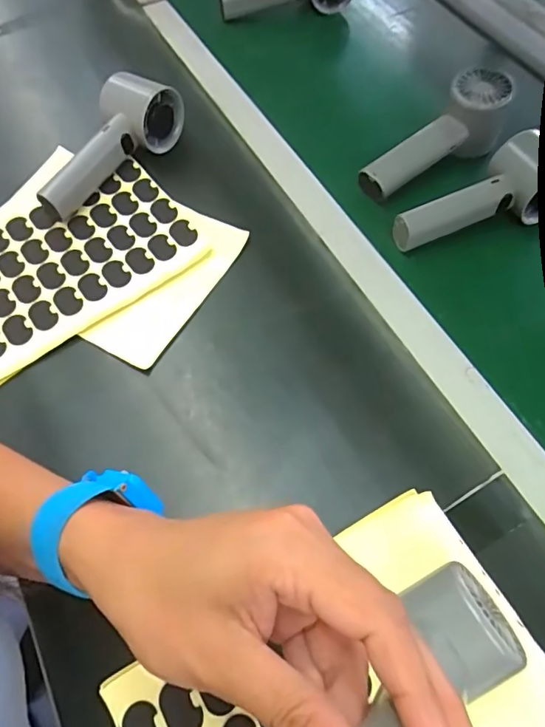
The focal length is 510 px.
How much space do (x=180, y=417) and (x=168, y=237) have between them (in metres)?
0.162

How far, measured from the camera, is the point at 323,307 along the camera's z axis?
0.398 meters

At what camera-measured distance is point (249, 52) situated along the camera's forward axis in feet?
1.985

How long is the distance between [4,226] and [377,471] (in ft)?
1.249

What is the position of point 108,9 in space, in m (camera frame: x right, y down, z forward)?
(-0.195, -0.421, 0.606)

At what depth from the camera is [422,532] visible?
312mm

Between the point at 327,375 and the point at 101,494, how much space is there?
0.650 feet

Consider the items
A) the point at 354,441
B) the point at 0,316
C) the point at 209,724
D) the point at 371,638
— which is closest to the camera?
the point at 371,638

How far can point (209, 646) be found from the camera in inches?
6.29

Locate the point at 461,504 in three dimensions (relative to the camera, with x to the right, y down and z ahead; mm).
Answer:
(122, 91, 329)

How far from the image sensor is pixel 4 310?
413 millimetres

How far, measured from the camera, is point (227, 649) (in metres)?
0.159

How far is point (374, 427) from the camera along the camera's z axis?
14.20 inches

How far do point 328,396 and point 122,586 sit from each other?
0.732ft

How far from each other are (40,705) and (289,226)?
1.276 feet

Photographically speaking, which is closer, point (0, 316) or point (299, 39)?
point (0, 316)

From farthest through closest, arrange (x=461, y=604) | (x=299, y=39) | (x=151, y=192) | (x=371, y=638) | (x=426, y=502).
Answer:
(x=299, y=39)
(x=151, y=192)
(x=426, y=502)
(x=461, y=604)
(x=371, y=638)

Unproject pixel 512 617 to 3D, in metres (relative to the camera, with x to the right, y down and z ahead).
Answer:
(0.139, 0.147, 0.294)

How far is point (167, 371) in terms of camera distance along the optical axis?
385 millimetres

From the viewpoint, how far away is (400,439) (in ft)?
1.161

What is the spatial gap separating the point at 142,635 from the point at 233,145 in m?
0.439

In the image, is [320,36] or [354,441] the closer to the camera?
[354,441]

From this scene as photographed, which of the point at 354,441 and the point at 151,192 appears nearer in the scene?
the point at 354,441
